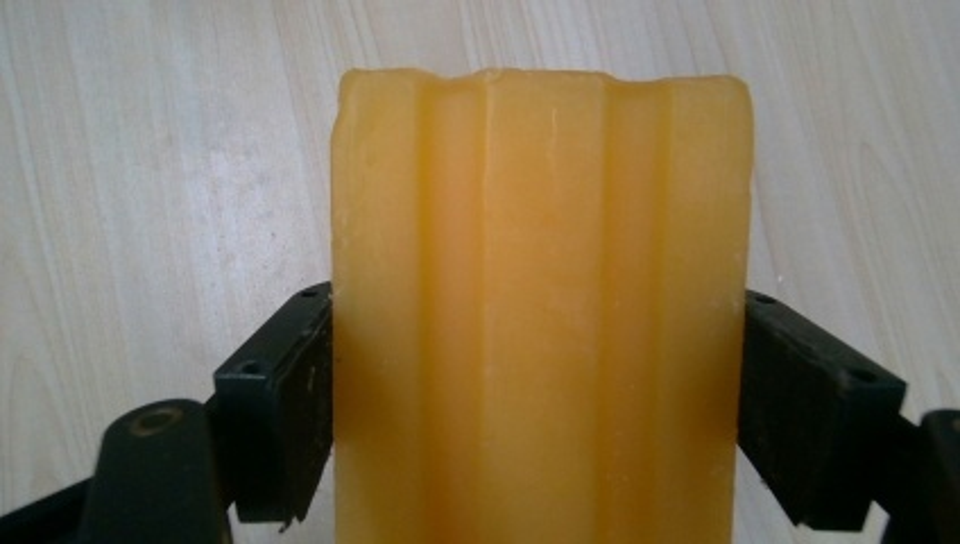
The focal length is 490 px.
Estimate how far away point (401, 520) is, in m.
0.08
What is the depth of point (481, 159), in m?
0.08
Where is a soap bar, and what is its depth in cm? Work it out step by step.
Pixel: (542, 189)
Opposite edges: (333, 307), (743, 307)
Span in pixels = 743 − 333 = 410 px
Actual span ≈ 6.7 cm
Distance = focal length × actual span / span in pixels = 490 × 6.7 / 410 = 8.0 cm
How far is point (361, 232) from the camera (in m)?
0.08
